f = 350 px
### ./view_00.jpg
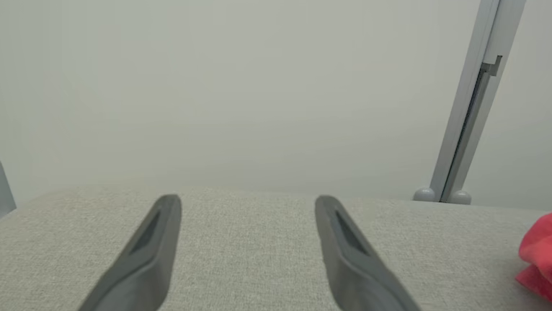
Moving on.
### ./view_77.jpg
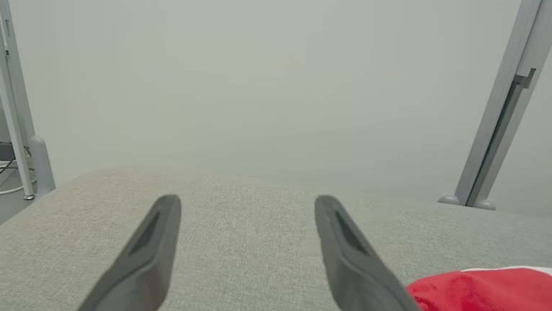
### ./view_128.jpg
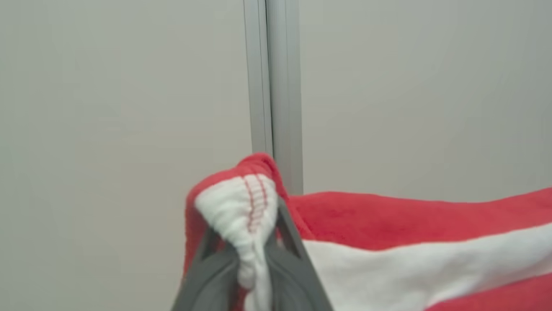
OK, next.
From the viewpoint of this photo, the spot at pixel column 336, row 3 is 46.4 cm away.
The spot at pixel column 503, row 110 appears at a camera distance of 60.4 cm.
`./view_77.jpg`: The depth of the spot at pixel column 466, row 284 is 23.4 cm.
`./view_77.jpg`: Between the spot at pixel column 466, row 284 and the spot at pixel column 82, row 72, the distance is 81.7 cm.
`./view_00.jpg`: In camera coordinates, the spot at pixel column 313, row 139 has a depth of 70.7 cm.
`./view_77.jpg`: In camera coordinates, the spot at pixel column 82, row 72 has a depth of 77.0 cm.
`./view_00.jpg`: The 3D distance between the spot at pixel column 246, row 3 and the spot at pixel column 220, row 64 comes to 11.4 cm.
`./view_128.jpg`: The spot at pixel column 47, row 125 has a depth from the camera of 33.0 cm.
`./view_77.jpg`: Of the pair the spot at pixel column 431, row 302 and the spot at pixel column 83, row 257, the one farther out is the spot at pixel column 83, row 257.
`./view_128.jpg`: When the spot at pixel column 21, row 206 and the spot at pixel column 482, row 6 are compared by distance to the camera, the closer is the spot at pixel column 21, row 206.
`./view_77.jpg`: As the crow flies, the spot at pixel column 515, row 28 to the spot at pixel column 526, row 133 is 19.2 cm.
